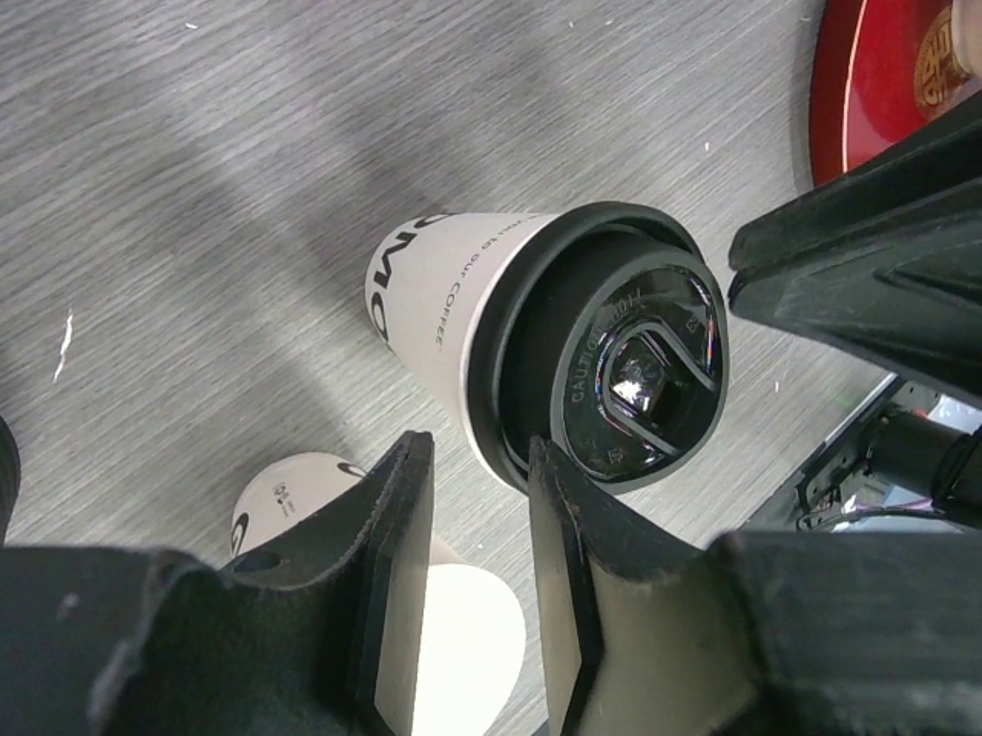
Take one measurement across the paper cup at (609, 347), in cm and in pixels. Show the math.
Actual size ≈ 9.8 cm
Opposite edges: (404, 362), (724, 339)
Size in the image = √((724 − 404)² + (362 − 339)²) = 321 px
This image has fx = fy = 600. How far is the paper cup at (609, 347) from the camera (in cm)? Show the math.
Depth = focal length × actual size / size in the image = 600 × 9.8 / 321 = 18.3 cm
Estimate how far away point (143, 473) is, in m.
0.225
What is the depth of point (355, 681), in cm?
6.4
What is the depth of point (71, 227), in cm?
19.1
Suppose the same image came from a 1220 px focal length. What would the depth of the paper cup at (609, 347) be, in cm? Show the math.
Depth = focal length × actual size / size in the image = 1220 × 9.8 / 321 = 37.2 cm
